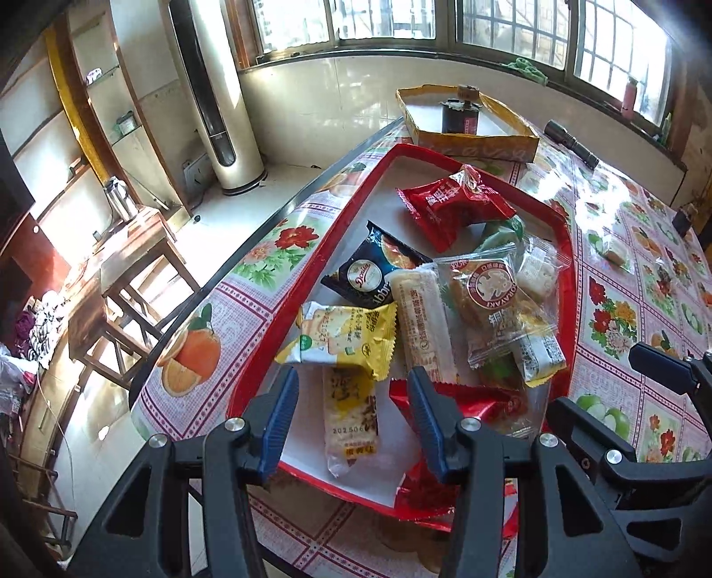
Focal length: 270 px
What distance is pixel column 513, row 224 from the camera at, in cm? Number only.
19.9
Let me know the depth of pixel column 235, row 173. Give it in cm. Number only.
160.2
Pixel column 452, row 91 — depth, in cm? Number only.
42.5
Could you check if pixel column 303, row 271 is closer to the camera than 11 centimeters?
no
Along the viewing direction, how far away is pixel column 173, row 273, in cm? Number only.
127.2
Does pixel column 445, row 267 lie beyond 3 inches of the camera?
yes
